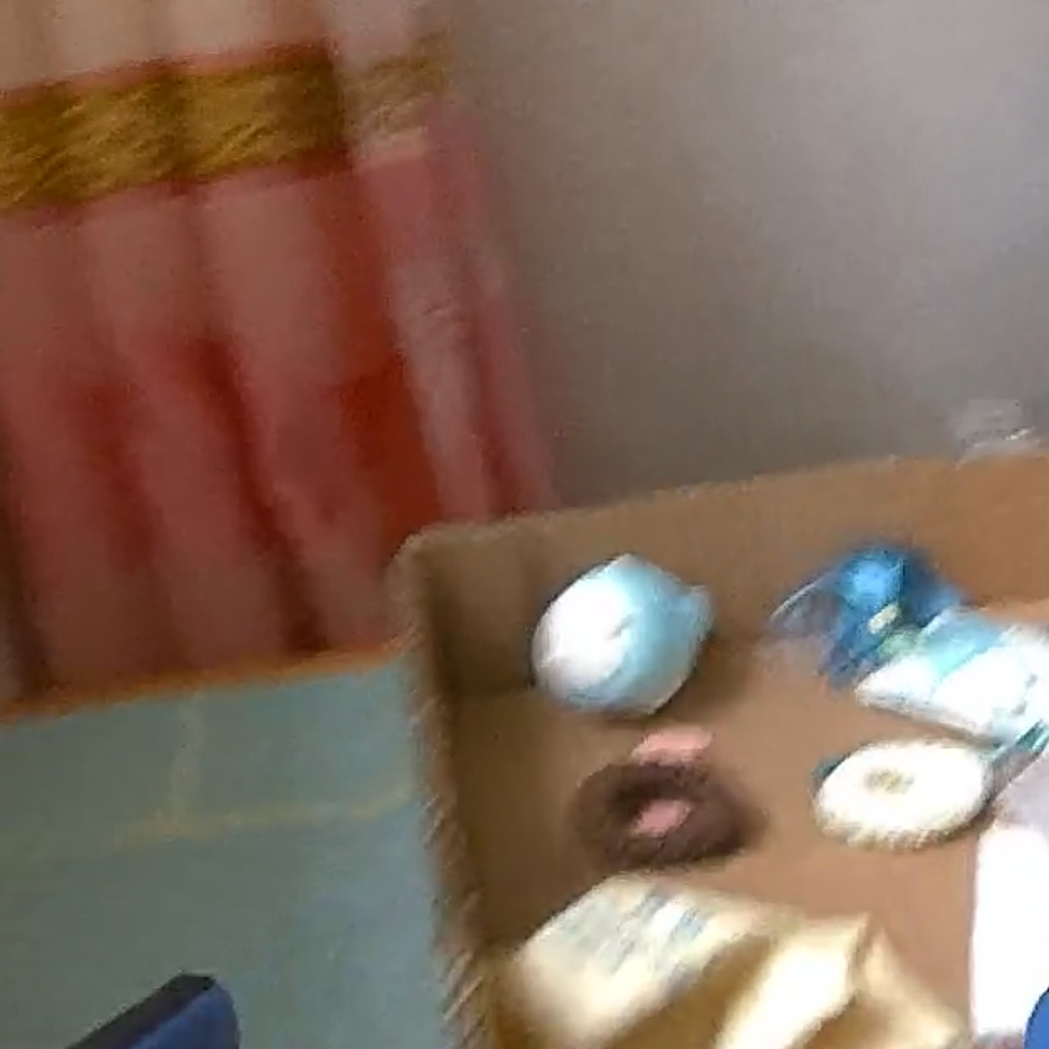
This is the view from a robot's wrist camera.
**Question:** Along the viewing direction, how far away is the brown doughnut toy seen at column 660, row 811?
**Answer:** 35.9 centimeters

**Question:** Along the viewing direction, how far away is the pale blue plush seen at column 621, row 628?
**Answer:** 38.2 centimeters

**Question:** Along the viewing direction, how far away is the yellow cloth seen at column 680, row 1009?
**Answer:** 26.2 centimeters

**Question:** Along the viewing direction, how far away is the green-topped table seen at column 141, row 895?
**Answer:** 36.2 centimeters

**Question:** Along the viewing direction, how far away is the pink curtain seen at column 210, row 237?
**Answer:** 61.2 centimeters

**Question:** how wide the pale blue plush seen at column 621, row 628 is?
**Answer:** 5.0 centimeters

